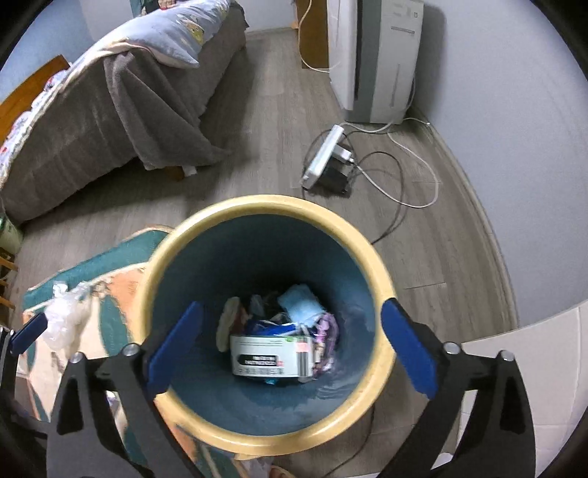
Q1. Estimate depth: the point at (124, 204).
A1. 63.8 centimetres

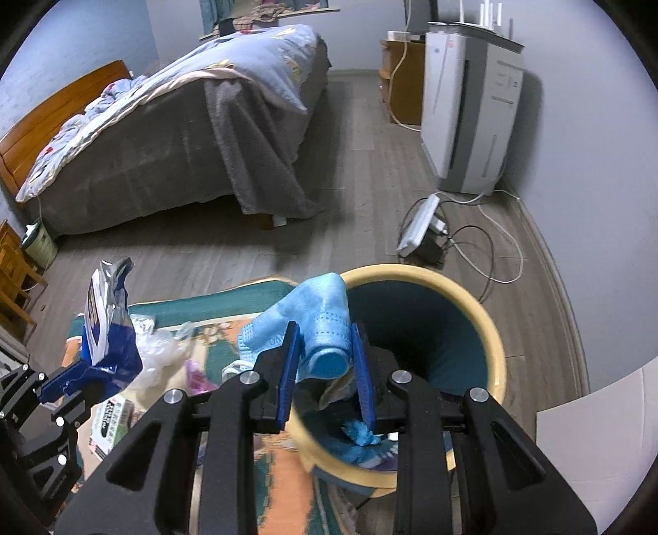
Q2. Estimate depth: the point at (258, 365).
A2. 8.6 centimetres

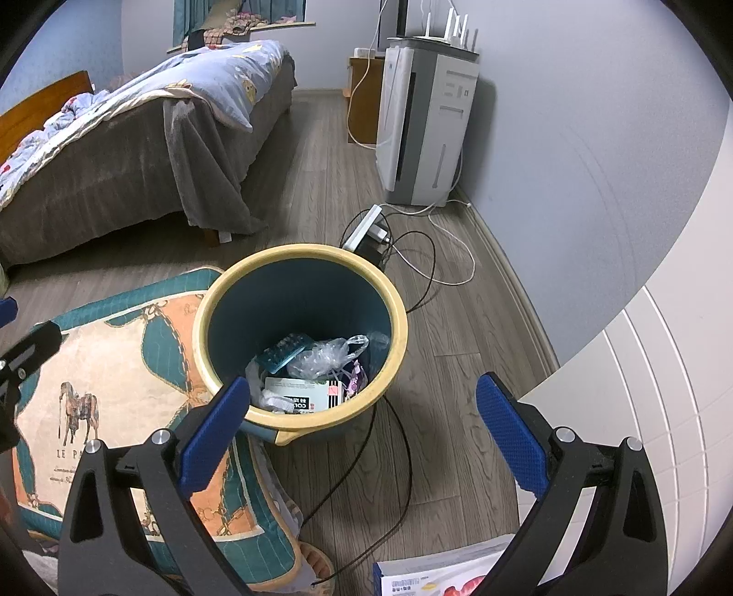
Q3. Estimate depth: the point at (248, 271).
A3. 37.1 centimetres

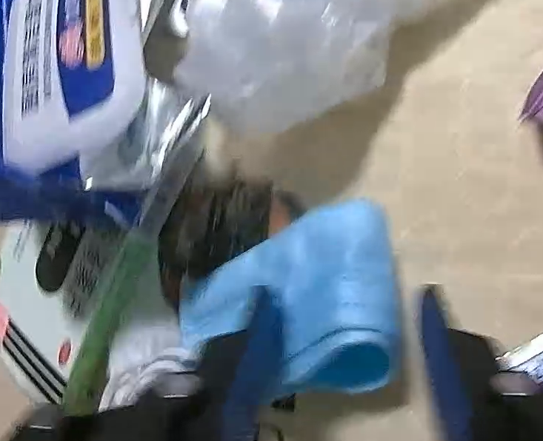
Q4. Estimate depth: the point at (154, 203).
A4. 16.3 centimetres

